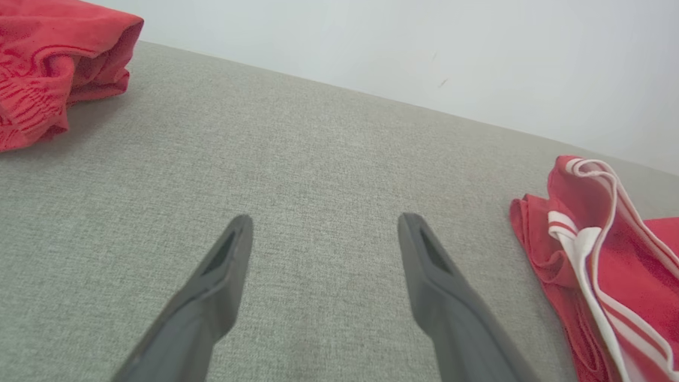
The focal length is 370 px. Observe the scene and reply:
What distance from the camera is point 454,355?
0.238 feet

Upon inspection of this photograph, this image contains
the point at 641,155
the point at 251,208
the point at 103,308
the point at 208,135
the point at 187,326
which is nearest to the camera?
the point at 187,326

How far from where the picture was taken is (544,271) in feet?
0.781

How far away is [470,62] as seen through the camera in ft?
2.038

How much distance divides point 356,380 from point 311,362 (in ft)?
0.073

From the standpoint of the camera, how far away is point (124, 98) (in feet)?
0.933

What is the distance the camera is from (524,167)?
376mm

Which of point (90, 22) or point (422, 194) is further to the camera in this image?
point (422, 194)

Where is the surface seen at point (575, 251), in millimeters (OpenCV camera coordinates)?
(141, 36, 218)

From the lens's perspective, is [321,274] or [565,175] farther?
[565,175]

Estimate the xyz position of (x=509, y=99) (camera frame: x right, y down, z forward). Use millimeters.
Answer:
(299, -161, 660)

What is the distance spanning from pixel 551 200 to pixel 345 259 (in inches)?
5.79

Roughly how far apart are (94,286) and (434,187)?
9.28 inches

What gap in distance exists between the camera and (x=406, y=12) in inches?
22.53

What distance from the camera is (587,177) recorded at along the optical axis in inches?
9.26

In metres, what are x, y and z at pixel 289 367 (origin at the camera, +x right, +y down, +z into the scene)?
(-0.023, 0.081, 0.159)

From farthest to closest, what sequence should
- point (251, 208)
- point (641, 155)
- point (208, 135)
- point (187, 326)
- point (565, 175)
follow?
1. point (641, 155)
2. point (208, 135)
3. point (565, 175)
4. point (251, 208)
5. point (187, 326)

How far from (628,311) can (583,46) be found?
1.911 feet

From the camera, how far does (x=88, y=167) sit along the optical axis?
8.33 inches

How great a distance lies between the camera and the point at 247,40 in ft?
1.888

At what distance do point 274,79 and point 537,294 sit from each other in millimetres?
323

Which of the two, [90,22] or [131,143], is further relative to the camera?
[131,143]

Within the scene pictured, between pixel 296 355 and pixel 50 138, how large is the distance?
19.9cm
